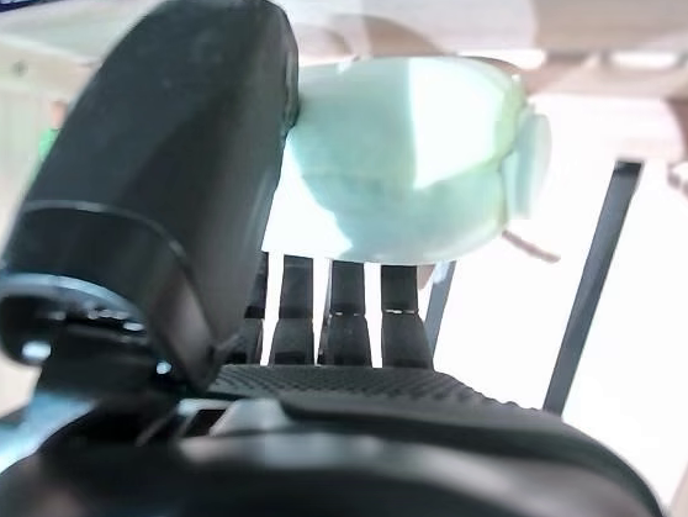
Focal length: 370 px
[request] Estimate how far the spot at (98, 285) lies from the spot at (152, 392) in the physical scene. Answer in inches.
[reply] 0.7 in.
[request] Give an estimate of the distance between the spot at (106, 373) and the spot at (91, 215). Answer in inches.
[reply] 0.9 in.
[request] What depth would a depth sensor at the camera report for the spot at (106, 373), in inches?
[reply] 1.9 in.
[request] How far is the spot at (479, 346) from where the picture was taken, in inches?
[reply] 9.4 in.
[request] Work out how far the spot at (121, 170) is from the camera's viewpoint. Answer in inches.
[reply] 2.1 in.
